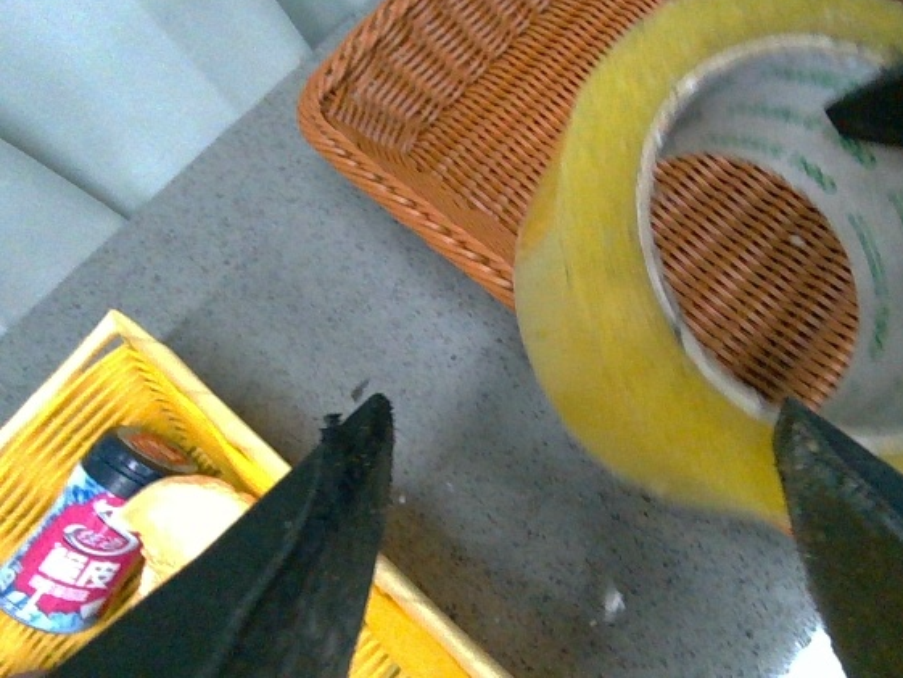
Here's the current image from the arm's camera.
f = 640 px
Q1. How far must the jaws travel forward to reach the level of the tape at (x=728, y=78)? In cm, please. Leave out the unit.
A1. 5.8

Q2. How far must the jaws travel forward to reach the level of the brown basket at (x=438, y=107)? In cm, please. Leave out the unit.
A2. 30.1

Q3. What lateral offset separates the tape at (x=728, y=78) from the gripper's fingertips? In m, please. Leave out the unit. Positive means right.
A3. +0.034

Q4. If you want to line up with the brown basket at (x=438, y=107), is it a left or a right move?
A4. left

